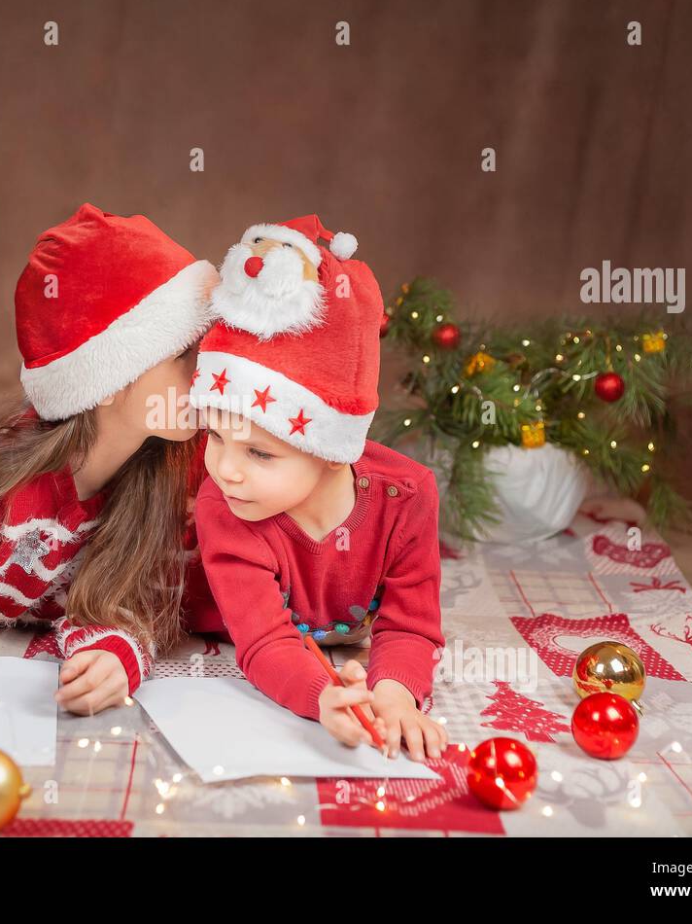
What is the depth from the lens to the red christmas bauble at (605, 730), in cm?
130.4
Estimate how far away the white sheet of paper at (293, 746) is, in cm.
132.1
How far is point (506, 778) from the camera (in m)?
1.17
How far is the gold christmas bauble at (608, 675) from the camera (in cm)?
146.6
